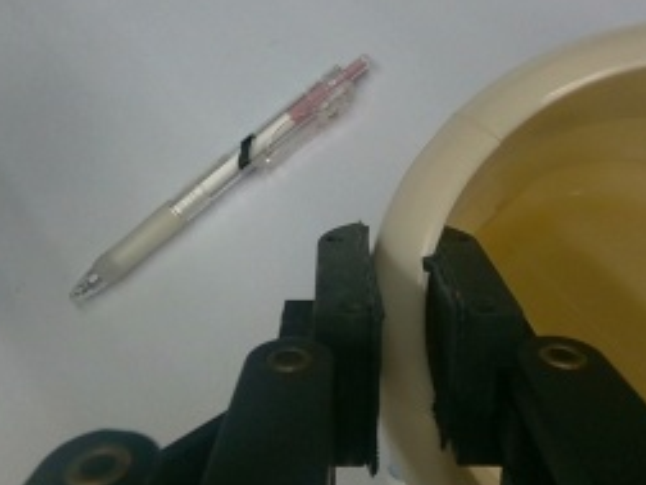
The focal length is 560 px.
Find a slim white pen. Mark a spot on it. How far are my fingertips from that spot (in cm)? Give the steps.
Where the fingertips would meet: pixel (386, 270), depth ≈ 11.2 cm
Slim white pen: pixel (321, 103), depth ≈ 21.5 cm
Forward = object depth - fingertip depth = 21.5 - 11.2 = 10.3 cm
Right of the fingertips ≈ -1.7 cm
Down from the fingertips ≈ -5.8 cm
Total distance = sqrt(forward^2 + right^2 + down^2) = sqrt(10.3^2 + (-1.7)^2 + (-5.8)^2) = 11.9 cm
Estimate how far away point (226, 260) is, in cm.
21.5
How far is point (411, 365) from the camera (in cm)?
9.0
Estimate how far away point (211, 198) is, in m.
0.22
